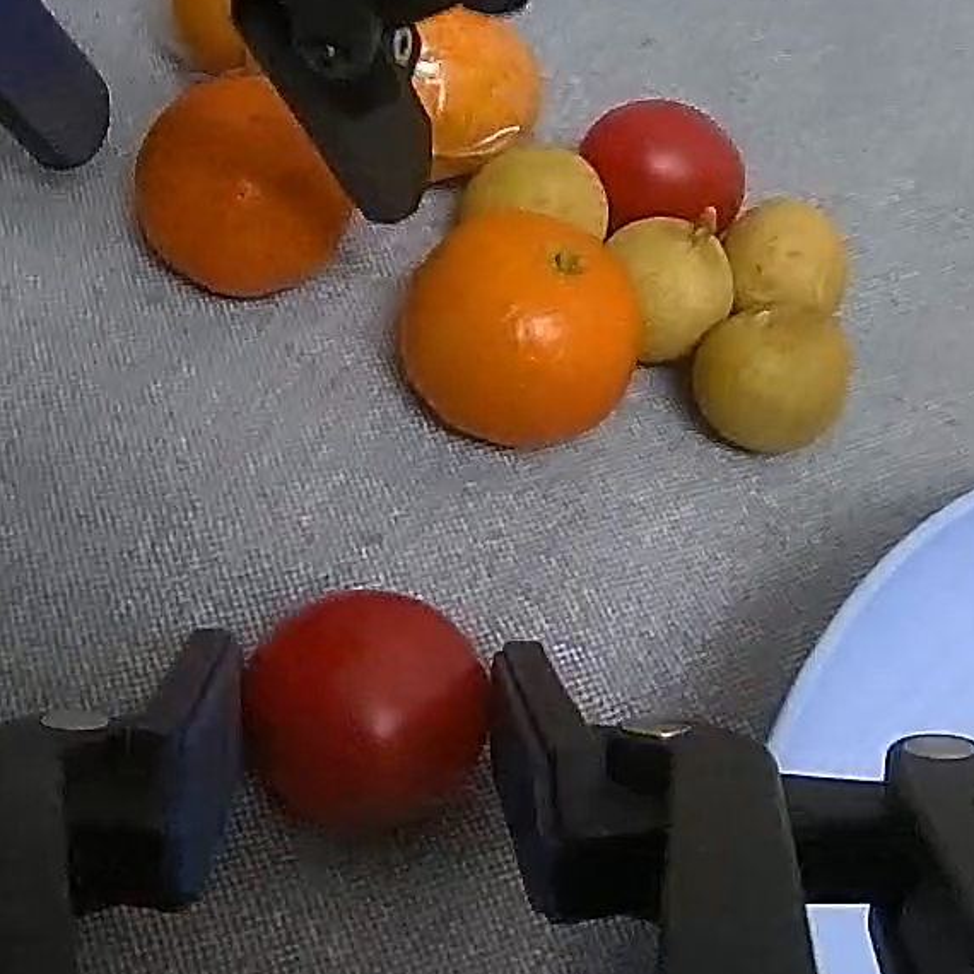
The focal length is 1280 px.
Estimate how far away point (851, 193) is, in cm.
26.2
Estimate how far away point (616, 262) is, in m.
0.21
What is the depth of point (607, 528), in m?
0.20
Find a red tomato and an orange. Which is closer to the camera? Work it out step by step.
Red tomato: at (366, 699), depth ≈ 14.9 cm
Orange: at (518, 322), depth ≈ 19.5 cm
Depths: 14.9 < 19.5
Closer: red tomato
